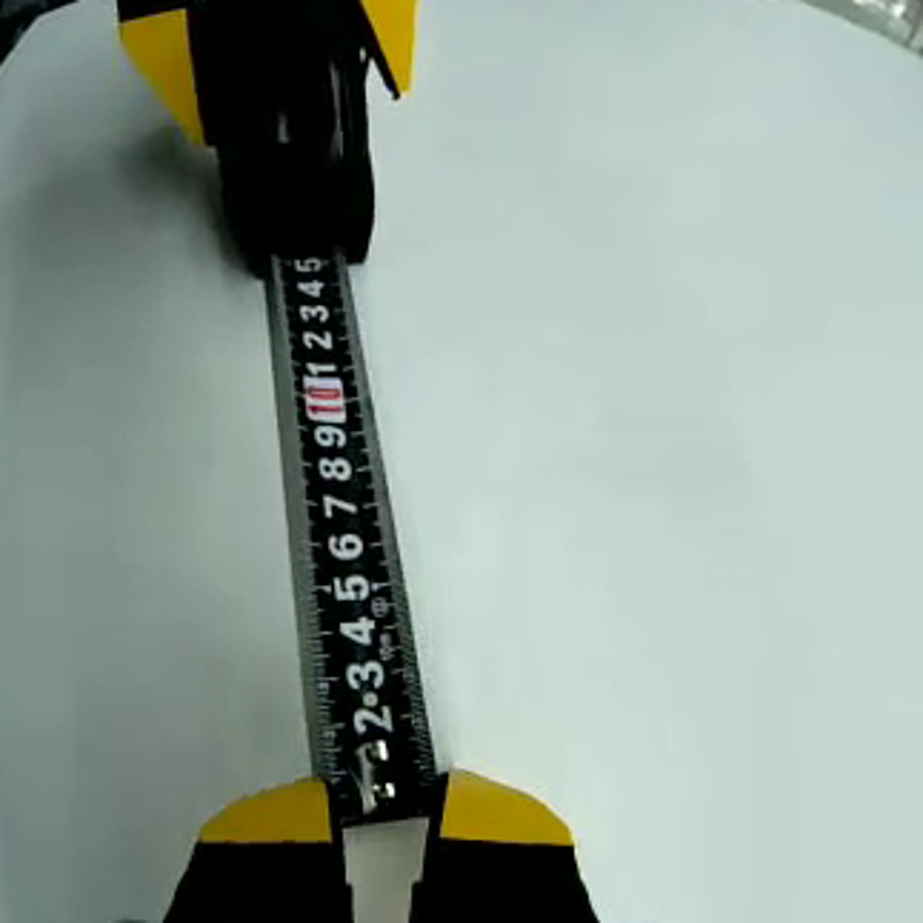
What does the black tape measure measure across in millimeters? A rough figure will do.
Answer: 22 millimetres
